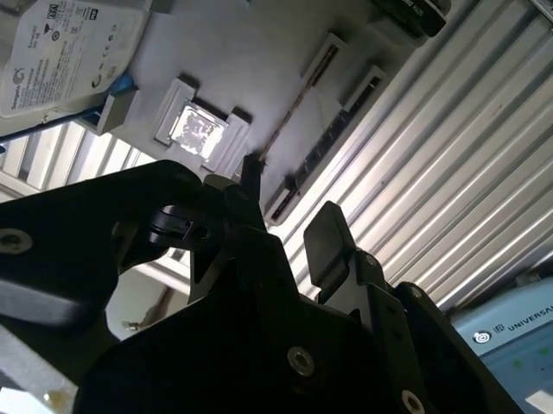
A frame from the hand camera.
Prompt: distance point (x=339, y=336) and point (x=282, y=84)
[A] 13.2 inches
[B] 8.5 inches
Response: [B] 8.5 inches

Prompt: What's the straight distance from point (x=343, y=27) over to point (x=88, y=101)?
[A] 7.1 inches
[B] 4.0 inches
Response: [A] 7.1 inches

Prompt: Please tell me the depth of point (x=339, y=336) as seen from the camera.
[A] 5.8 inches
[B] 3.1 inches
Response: [B] 3.1 inches

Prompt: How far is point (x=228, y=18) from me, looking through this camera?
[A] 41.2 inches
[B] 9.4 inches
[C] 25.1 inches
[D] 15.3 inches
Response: [B] 9.4 inches

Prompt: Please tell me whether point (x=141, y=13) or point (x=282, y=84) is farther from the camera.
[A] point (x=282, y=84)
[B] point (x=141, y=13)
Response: [A] point (x=282, y=84)

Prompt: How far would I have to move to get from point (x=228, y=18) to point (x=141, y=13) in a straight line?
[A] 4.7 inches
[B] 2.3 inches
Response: [B] 2.3 inches

